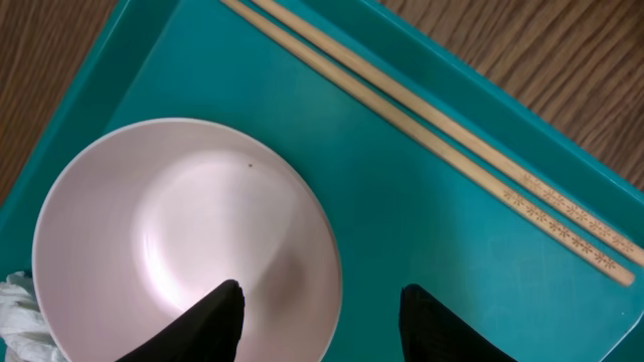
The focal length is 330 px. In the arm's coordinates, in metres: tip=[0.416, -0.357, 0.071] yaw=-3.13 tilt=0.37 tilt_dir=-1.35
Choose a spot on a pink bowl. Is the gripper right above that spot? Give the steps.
Pink bowl: pixel (181, 236)
Where the gripper would land: (330, 244)
Gap right in the image ~ -0.079 m
Gap up in the image ~ -0.003 m
Image right, in the arm's axes = (cos(yaw), sin(yaw)) = (cos(-3.13), sin(-3.13)) = (-1.000, -0.012)
Image up, in the arm's axes = (-sin(yaw), cos(yaw)) = (0.012, -1.000)
Move = gap right * image right + gap up * image up = -0.079 * (-1.000, -0.012) + (-0.003) * (0.012, -1.000) = (0.079, 0.004) m
New position = tip + move = (0.416, -0.357) + (0.079, 0.004) = (0.495, -0.353) m
Distance to move = sqrt(0.079**2 + 0.004**2) = 0.079 m
Lined up (within 0.02 m)? 0.079 >= 0.02, so no
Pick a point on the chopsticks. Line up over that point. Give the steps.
Chopsticks: pixel (433, 120)
Where the gripper would land: (330, 244)
Gap right in the image ~ 0.046 m
Gap up in the image ~ 0.056 m
Image right, in the arm's axes = (cos(yaw), sin(yaw)) = (cos(-3.13), sin(-3.13)) = (-1.000, -0.012)
Image up, in the arm's axes = (-sin(yaw), cos(yaw)) = (0.012, -1.000)
Move = gap right * image right + gap up * image up = 0.046 * (-1.000, -0.012) + 0.056 * (0.012, -1.000) = (-0.045, -0.057) m
New position = tip + move = (0.416, -0.357) + (-0.045, -0.057) = (0.371, -0.414) m
Distance to move = sqrt((-0.045)**2 + (-0.057)**2) = 0.073 m
Lined up before moving (within 0.02 m)? 0.073 >= 0.02, so no
